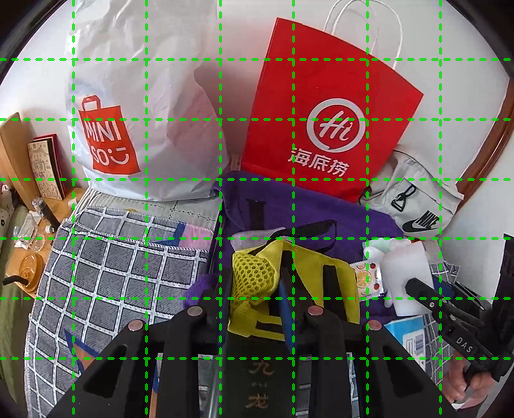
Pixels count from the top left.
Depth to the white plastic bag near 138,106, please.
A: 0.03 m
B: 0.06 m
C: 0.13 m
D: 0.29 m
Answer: C
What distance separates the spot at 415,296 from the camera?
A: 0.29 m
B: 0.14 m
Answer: B
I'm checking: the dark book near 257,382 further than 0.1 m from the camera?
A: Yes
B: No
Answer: A
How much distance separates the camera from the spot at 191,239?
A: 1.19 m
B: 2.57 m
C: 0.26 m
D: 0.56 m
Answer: C
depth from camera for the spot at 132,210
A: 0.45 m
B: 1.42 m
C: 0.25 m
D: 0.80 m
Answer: C
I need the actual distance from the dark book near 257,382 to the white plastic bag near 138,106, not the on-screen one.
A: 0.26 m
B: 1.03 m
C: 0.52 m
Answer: A
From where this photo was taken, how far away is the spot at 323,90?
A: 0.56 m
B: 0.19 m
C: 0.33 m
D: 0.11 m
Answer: B
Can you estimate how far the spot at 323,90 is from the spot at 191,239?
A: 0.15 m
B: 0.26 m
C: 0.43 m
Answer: B
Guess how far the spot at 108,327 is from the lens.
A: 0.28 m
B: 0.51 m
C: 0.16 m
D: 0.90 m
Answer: C
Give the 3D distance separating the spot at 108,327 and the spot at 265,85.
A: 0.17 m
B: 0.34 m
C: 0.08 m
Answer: B
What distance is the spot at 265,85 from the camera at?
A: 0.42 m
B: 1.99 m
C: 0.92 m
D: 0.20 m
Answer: D
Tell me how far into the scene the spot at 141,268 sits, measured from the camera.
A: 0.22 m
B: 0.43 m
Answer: A
